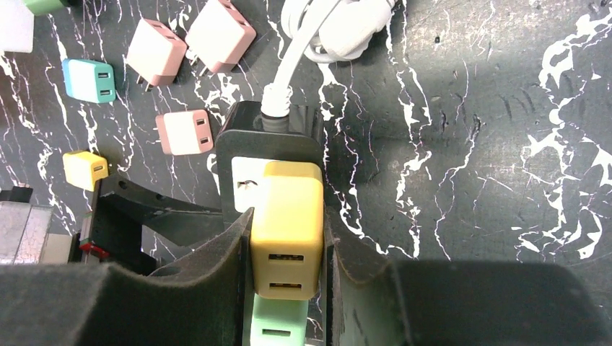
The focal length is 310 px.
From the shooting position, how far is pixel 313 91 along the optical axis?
25.9 cm

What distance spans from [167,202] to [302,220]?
0.642 ft

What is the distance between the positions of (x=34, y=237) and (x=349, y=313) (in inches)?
7.21

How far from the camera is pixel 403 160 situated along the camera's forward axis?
0.247 m

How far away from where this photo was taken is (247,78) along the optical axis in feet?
0.915

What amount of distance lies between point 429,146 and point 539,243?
0.106 meters

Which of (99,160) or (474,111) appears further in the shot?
(99,160)

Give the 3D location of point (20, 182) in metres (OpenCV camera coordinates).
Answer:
(-0.454, 0.010, 0.492)

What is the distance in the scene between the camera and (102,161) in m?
0.384

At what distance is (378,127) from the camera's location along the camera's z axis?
0.812 ft

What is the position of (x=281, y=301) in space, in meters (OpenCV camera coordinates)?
(-0.011, 0.052, 0.129)

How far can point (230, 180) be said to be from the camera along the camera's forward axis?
15.0 cm

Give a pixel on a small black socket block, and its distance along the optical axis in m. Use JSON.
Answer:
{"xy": [250, 136], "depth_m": 0.135}

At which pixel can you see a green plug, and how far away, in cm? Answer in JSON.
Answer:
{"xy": [281, 321], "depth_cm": 12.9}

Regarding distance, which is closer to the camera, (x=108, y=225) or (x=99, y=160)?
(x=108, y=225)

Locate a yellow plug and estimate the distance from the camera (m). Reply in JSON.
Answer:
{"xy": [287, 231], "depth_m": 0.110}

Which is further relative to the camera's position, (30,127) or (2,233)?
(30,127)

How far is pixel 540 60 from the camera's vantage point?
0.639 ft

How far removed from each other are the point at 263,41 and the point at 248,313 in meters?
0.225

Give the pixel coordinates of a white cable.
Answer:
(289, 65)

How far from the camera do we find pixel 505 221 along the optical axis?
23.2cm
